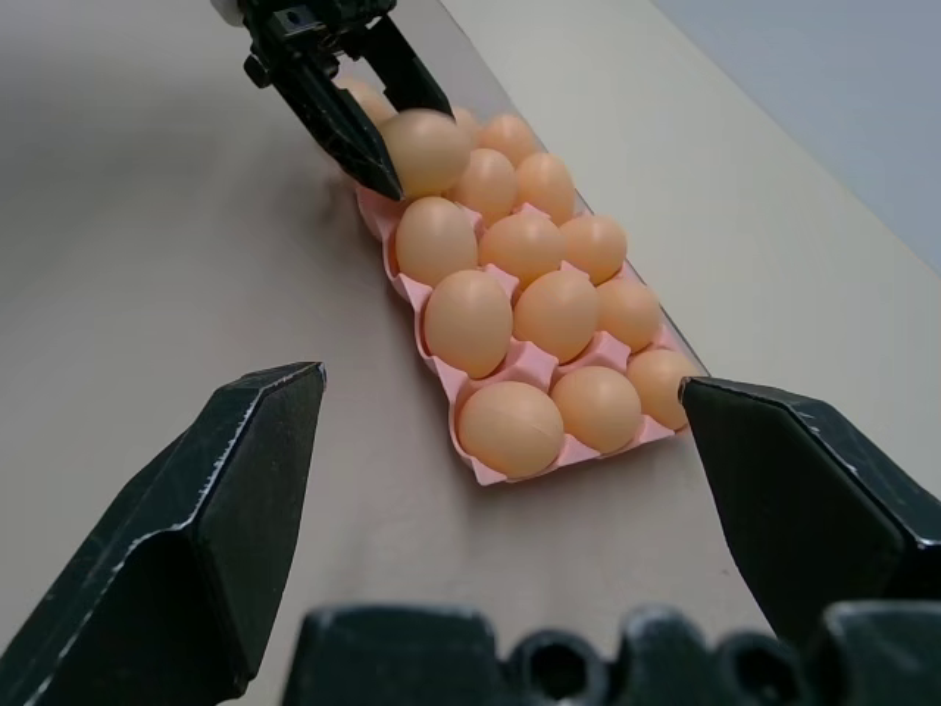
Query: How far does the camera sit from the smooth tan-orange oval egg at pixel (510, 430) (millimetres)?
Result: 220 millimetres
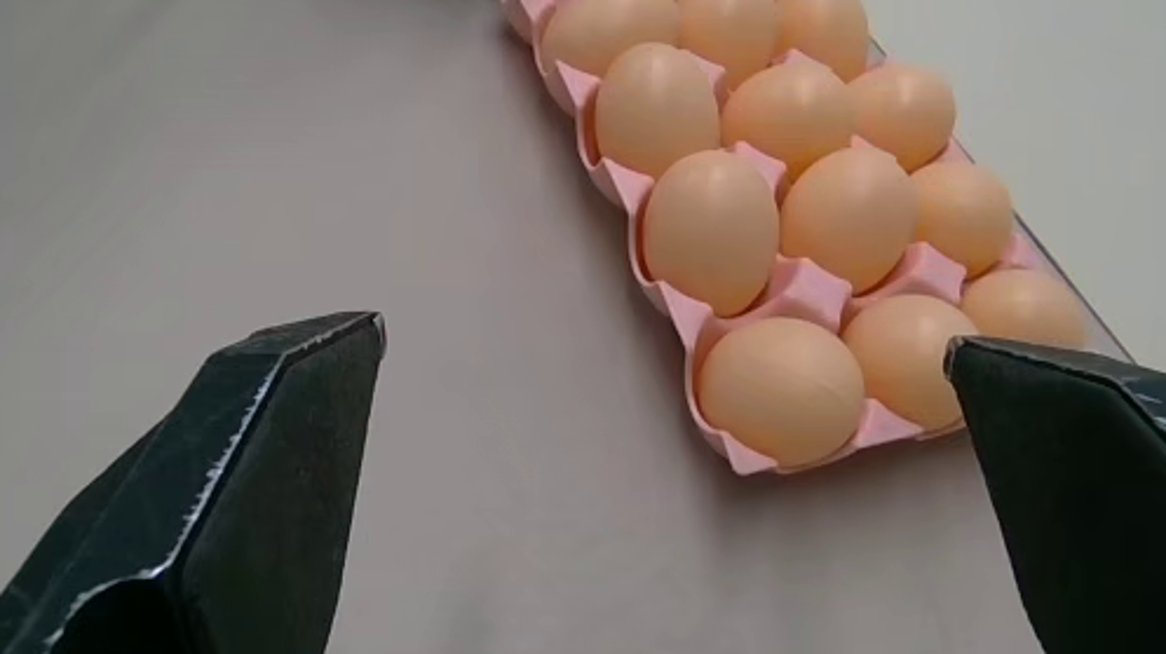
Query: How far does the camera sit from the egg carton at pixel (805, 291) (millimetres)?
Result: 261 millimetres
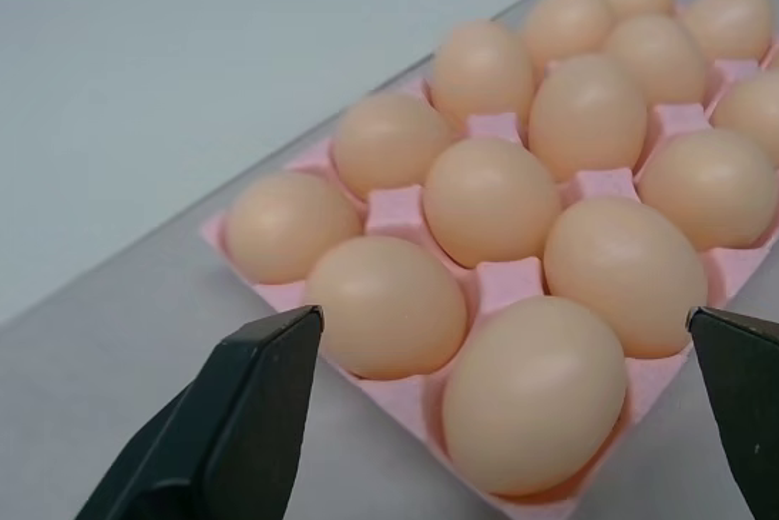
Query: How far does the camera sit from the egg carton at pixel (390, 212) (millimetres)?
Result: 164 millimetres
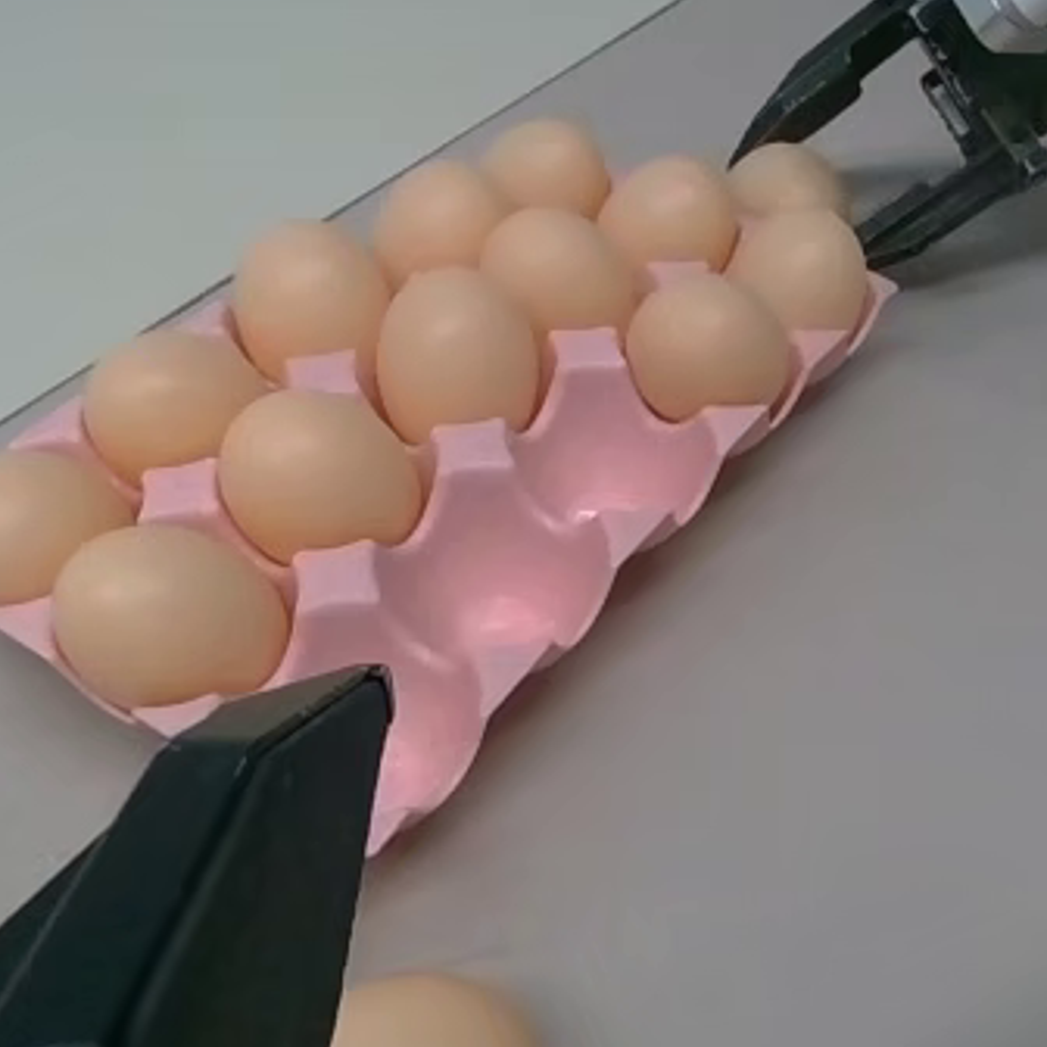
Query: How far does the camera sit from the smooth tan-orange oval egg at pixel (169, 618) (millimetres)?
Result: 234 millimetres
